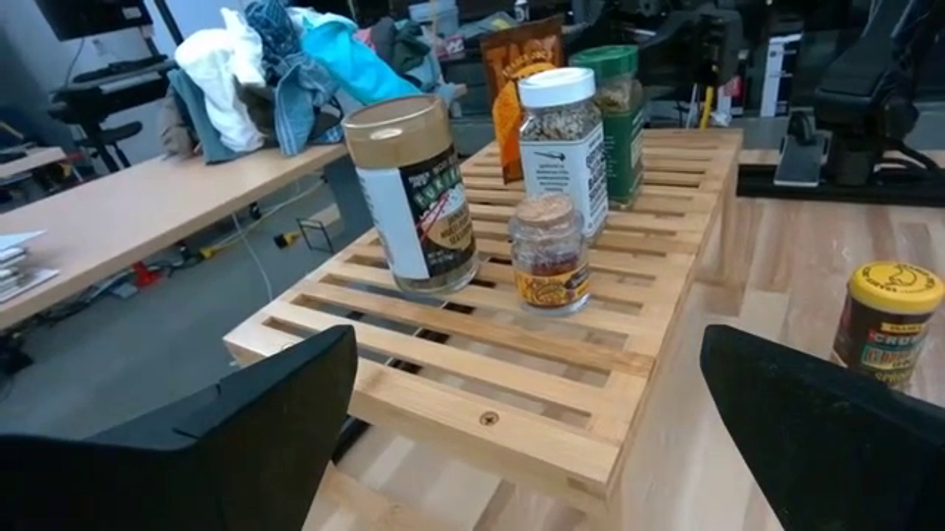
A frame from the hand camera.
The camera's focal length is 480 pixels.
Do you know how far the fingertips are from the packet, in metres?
about 0.347 m
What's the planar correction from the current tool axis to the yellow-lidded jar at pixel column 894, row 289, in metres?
right 0.271 m and down 0.066 m
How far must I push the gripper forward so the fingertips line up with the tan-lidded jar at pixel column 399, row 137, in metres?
about 0.159 m
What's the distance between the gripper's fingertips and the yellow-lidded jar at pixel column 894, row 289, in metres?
about 0.343 m
